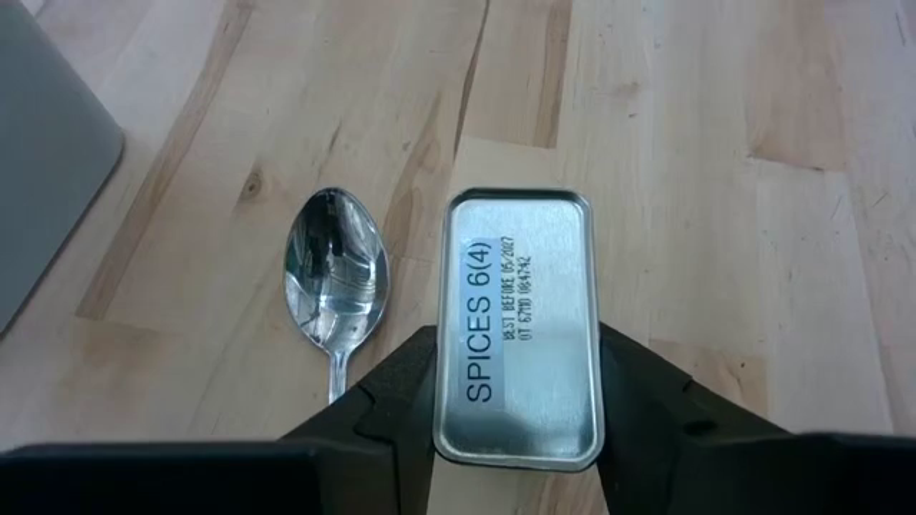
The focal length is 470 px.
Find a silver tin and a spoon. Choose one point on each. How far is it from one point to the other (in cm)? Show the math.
Silver tin: at (520, 408), depth ≈ 8.6 cm
Spoon: at (335, 263), depth ≈ 16.5 cm
Gap in the image plane ≈ 6.2 cm
Depth gap = 16.5 − 8.6 = 7.9 cm
Distance = √(gap in the image plane² + depth gap²) = √(6.2² + 7.9²) = 10.0 cm
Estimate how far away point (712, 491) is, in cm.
5.3
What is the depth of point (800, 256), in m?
0.19
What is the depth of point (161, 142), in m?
0.21
